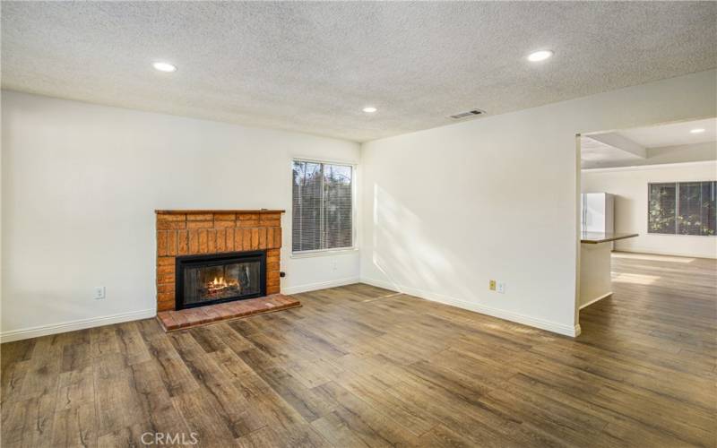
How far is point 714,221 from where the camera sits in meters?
8.88

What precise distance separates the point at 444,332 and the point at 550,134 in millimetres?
2388

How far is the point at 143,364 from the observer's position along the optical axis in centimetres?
301

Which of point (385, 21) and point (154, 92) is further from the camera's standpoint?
point (154, 92)

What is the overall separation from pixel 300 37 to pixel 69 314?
375 cm

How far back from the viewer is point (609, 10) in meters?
1.99

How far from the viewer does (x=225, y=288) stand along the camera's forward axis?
4.78 m

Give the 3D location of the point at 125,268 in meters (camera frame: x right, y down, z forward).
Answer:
(-2.67, 0.51, 4.10)

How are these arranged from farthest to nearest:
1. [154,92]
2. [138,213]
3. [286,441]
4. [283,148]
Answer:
[283,148], [138,213], [154,92], [286,441]

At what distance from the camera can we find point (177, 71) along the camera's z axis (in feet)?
9.53

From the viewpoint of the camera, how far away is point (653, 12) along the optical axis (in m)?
2.01

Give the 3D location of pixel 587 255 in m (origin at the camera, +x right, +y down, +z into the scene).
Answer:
(3.08, 0.43, 4.81)

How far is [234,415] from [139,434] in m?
0.52

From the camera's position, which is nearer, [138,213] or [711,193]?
[138,213]

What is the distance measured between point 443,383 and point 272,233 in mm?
3199

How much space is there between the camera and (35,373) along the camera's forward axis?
2832 millimetres

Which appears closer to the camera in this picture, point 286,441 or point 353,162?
point 286,441

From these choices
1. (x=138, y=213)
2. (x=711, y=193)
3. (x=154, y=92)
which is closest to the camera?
(x=154, y=92)

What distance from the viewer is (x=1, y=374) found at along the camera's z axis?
2.79 meters

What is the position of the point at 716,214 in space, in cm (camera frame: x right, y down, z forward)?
(886, -23, 885)

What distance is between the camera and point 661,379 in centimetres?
276

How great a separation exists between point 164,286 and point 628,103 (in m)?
5.21

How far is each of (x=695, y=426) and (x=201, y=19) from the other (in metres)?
3.83
